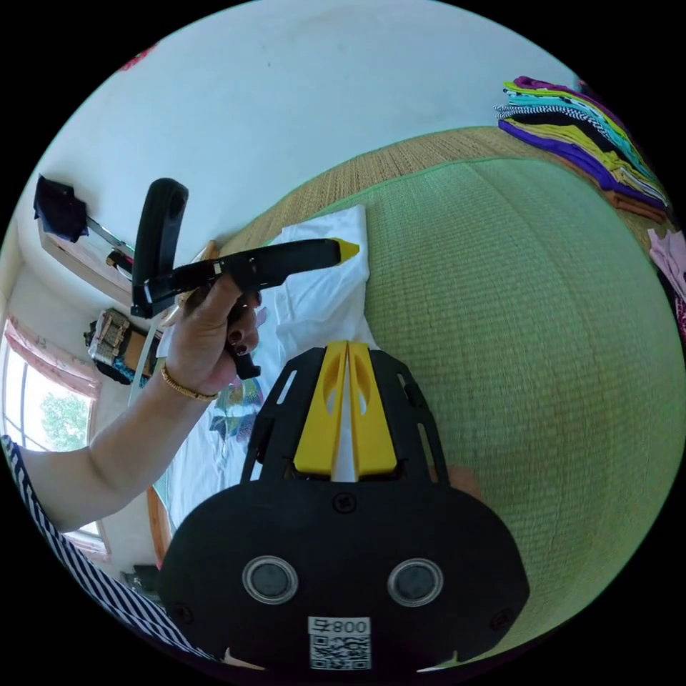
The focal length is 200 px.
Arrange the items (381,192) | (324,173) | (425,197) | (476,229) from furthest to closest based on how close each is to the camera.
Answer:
(324,173) > (381,192) > (425,197) > (476,229)

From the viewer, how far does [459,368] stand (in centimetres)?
16.2

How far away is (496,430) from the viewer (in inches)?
5.02

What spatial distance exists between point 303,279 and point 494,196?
1.101ft

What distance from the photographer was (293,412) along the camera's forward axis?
75 millimetres

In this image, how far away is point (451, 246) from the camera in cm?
20.7

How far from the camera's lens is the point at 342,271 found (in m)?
0.28

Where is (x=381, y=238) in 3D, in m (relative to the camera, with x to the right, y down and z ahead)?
(0.053, -0.164, 0.271)

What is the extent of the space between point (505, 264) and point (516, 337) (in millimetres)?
86

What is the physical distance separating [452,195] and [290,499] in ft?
1.25

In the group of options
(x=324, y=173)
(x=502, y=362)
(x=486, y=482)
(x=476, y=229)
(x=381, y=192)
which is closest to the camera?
(x=486, y=482)

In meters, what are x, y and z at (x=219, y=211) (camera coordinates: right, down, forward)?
(-0.539, -0.583, 0.640)

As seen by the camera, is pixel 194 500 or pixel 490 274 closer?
pixel 490 274

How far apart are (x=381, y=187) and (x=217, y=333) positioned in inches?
15.87

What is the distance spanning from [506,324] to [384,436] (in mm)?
166

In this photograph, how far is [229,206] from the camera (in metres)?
0.62

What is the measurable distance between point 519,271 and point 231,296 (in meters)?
0.27

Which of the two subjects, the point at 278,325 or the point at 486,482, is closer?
the point at 486,482

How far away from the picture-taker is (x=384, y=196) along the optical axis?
31.1 centimetres

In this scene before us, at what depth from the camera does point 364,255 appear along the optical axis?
0.27 meters

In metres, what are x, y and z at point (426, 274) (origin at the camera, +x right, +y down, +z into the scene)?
(0.092, -0.085, 0.213)

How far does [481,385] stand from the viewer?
147 millimetres
